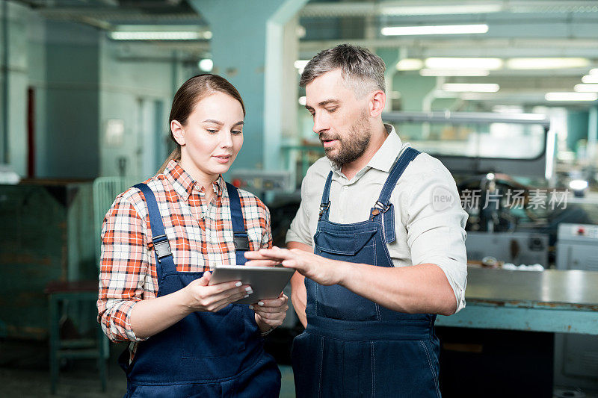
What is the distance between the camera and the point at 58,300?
11.0ft

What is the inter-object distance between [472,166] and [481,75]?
425 inches

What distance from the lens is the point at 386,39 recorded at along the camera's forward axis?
8.91 metres

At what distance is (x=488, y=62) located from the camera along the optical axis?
9805mm

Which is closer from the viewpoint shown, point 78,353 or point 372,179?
point 372,179

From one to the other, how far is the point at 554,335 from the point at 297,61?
5.26 meters

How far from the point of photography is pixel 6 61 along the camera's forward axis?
26.5ft

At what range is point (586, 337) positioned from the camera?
2725 mm

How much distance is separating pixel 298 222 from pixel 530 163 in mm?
2209

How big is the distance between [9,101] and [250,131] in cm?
487

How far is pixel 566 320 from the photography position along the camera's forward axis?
2000 millimetres

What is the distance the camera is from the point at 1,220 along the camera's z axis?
152 inches

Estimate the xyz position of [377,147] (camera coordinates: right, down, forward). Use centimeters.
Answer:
(20, -13, 146)

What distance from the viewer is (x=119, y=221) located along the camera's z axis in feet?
4.02

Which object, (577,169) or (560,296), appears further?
(577,169)

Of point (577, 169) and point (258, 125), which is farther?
point (577, 169)

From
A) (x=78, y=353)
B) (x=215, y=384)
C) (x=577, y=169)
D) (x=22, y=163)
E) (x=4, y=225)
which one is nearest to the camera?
(x=215, y=384)

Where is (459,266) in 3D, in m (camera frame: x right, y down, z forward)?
(0.35, 0.15, 1.22)

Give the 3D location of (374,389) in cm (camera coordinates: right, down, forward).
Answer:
(19, 48, 141)

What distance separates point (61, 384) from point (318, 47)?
705cm

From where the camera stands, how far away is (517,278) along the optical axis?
2.44 metres

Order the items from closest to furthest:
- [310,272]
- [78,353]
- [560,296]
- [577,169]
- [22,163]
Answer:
1. [310,272]
2. [560,296]
3. [78,353]
4. [22,163]
5. [577,169]

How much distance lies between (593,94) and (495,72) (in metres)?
4.13
